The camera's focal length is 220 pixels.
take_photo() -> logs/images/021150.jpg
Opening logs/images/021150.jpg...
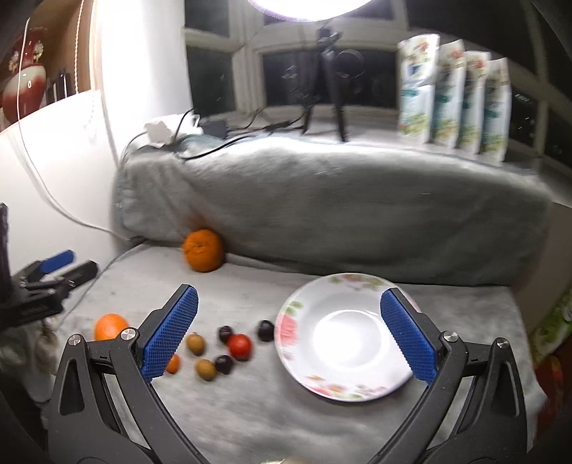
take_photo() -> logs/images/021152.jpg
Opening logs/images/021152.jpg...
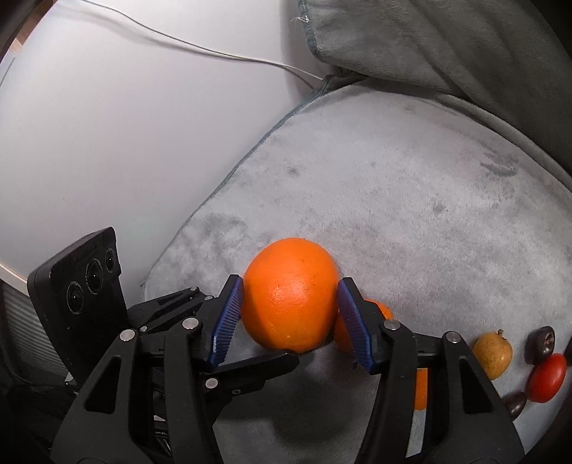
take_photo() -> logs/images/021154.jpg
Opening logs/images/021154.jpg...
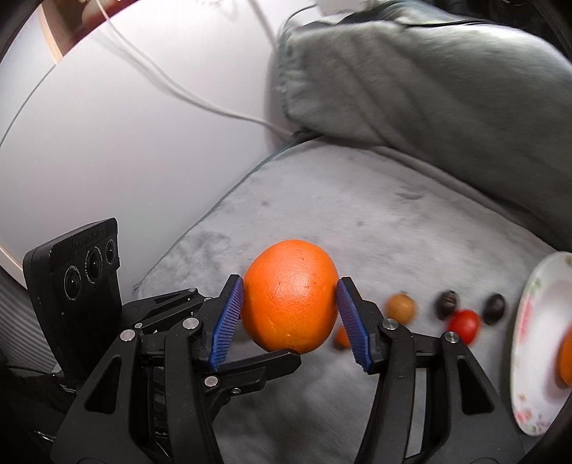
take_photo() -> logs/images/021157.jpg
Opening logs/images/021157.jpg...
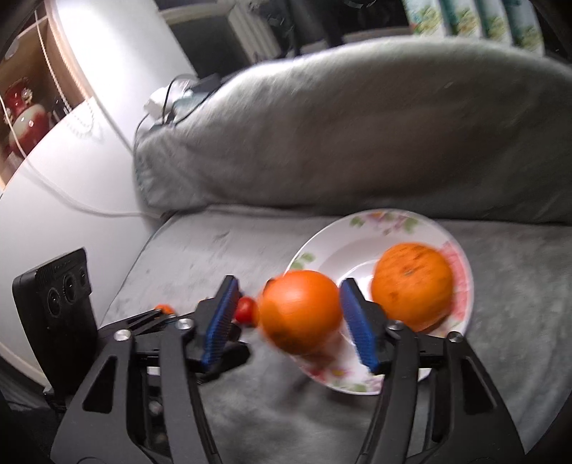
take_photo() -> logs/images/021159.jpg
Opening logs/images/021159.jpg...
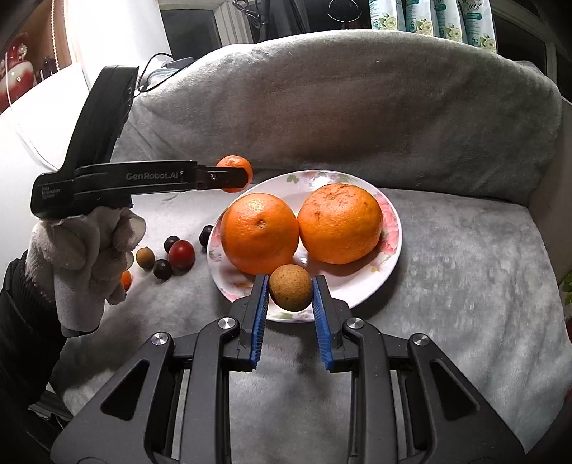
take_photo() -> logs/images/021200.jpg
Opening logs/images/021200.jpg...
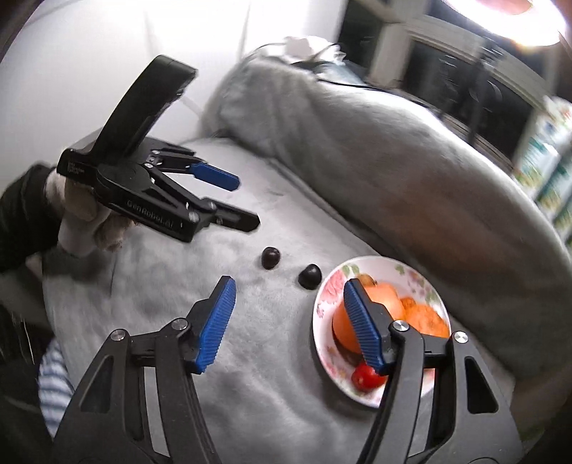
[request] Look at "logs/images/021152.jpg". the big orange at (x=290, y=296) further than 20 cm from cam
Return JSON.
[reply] {"value": false}
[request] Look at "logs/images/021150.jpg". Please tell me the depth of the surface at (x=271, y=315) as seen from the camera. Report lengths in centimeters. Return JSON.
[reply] {"value_cm": 29.4}
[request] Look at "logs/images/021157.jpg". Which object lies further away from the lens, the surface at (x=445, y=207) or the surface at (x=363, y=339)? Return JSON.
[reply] {"value": "surface at (x=445, y=207)"}
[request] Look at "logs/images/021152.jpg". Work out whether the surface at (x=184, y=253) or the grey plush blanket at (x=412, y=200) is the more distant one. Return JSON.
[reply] {"value": "surface at (x=184, y=253)"}
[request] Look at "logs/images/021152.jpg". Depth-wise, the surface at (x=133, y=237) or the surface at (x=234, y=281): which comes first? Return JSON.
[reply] {"value": "surface at (x=234, y=281)"}
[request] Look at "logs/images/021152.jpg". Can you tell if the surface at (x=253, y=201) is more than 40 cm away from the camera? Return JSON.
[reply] {"value": false}
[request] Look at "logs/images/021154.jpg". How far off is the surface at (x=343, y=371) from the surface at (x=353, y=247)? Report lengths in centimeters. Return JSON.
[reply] {"value_cm": 12.6}
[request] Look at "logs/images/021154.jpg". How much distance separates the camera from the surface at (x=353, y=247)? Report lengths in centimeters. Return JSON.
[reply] {"value_cm": 22.6}
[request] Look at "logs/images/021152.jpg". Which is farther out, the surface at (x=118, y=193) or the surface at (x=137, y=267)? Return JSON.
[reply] {"value": "surface at (x=137, y=267)"}
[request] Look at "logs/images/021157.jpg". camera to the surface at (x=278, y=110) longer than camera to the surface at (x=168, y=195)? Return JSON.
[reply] {"value": false}
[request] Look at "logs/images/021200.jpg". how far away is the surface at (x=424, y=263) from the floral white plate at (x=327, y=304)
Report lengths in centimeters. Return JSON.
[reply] {"value_cm": 15.6}
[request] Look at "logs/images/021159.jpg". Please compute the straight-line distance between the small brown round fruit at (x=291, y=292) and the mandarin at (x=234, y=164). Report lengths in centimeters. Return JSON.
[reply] {"value_cm": 14.0}
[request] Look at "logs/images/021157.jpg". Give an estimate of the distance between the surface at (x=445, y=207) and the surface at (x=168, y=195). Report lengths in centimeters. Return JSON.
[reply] {"value_cm": 49.9}
